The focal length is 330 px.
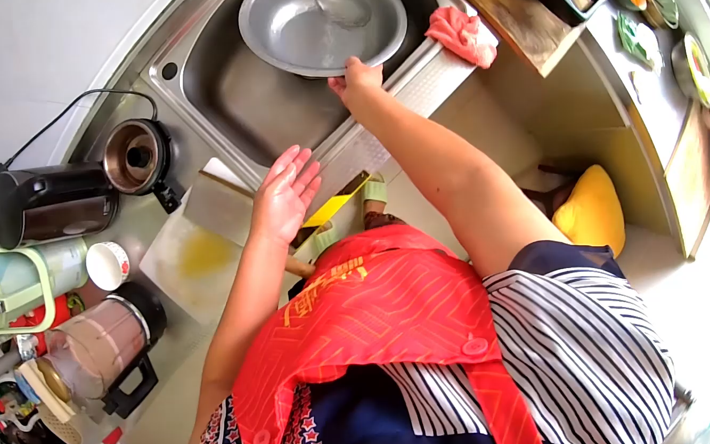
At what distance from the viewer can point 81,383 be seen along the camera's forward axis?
53.6cm

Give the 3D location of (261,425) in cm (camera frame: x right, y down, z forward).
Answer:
(-6.6, 15.7, 20.9)

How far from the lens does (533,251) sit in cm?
22.2

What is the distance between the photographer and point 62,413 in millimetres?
451

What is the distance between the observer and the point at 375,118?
43.9 cm

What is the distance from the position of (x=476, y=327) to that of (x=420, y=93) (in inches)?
18.26

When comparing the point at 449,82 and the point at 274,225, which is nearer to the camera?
the point at 274,225

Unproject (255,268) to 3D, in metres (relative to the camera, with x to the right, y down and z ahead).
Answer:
(-0.130, 0.061, 0.414)

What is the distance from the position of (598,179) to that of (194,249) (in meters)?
1.204

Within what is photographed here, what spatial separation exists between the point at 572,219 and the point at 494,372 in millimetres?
963

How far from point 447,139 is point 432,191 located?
6.3 cm

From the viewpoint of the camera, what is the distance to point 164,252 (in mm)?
574

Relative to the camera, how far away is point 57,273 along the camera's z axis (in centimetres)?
46.2

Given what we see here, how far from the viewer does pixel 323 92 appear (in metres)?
0.725

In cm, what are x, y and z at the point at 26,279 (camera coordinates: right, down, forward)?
(-59.8, 11.1, 36.7)

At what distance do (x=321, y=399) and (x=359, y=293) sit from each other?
0.086 m

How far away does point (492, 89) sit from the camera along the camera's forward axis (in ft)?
4.729

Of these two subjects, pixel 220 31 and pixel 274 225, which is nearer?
pixel 274 225

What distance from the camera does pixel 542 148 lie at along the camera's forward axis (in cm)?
132.6

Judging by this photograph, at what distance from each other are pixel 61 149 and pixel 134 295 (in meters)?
0.362
